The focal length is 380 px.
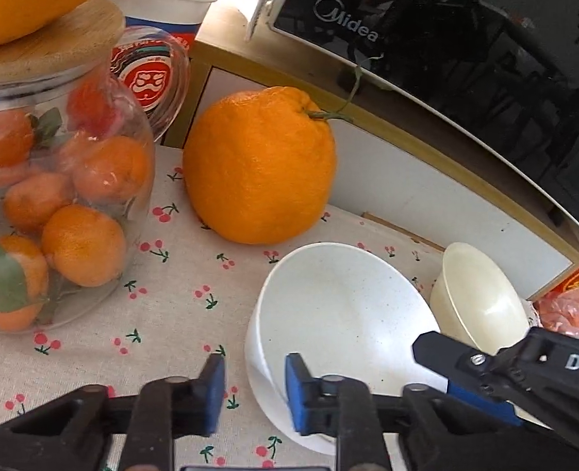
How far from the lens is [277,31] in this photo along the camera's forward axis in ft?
0.636

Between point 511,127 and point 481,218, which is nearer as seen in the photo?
point 511,127

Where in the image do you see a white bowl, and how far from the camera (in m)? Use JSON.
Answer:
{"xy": [340, 315], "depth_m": 0.208}

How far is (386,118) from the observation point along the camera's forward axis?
291 mm

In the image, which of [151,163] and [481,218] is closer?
[151,163]

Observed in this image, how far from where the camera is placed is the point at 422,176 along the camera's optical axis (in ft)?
1.052

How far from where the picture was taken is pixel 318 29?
19.3cm

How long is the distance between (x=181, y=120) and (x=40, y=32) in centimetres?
19.4

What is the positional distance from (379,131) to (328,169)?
0.332 feet

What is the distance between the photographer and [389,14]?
18.5 cm

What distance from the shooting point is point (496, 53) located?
0.195m

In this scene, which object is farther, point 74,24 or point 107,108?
point 107,108

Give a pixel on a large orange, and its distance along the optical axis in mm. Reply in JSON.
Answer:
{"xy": [260, 165], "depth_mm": 196}

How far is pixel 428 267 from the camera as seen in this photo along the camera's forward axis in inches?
12.89

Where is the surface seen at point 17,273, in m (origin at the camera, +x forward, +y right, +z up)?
(0.122, -0.106, -0.013)

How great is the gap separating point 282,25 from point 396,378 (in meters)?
0.200

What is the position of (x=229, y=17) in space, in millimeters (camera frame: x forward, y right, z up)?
(294, -47, 192)

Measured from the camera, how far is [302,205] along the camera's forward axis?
216 mm

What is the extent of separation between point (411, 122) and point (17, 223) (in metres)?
0.294

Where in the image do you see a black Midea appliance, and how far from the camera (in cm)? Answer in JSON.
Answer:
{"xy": [489, 46], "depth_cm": 19.3}
